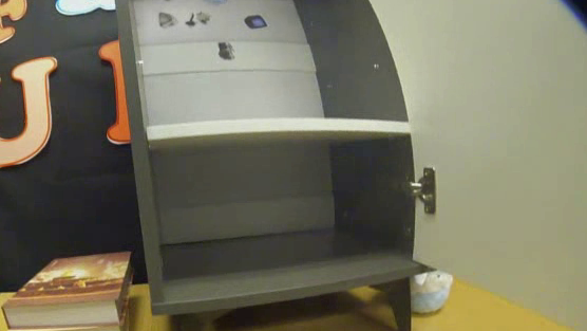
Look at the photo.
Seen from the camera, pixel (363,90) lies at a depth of 58.8 cm.
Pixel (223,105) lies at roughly 66.7 cm from the camera.
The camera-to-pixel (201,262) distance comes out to 46.7 cm.
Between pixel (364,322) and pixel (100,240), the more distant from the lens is pixel (100,240).
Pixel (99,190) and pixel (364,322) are 65.4 cm apart.
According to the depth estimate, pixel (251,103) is 68.9 cm from the camera.
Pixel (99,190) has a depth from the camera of 70.3 cm.
